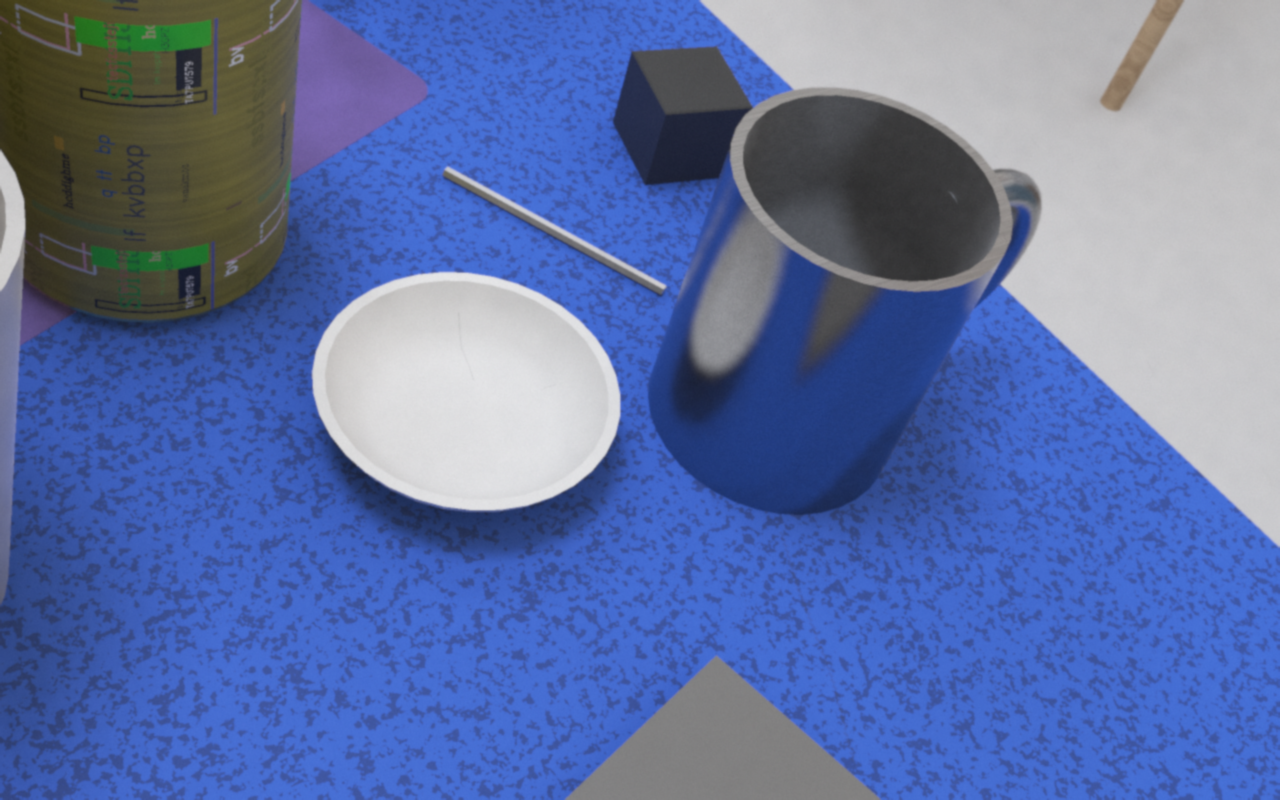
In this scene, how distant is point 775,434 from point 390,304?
0.105m

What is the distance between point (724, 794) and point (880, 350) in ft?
0.347

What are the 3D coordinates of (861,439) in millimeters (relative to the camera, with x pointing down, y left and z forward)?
(10, -55, 378)

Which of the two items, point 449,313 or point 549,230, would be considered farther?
point 549,230

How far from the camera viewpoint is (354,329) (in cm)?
38.7

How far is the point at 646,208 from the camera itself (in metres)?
0.463

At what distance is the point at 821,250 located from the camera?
16.36 inches

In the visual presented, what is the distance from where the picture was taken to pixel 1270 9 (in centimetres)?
212.2

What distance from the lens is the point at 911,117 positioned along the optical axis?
378mm

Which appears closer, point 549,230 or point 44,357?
point 44,357

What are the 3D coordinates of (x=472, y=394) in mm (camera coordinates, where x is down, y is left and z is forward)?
(-1, 44, 396)

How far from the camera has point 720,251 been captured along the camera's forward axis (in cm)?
35.7

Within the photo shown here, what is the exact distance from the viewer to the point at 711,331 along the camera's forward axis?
0.369m

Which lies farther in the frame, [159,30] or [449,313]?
[449,313]

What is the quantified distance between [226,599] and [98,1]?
133 mm

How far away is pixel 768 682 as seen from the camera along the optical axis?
0.364 m

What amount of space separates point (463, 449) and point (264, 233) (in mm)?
76
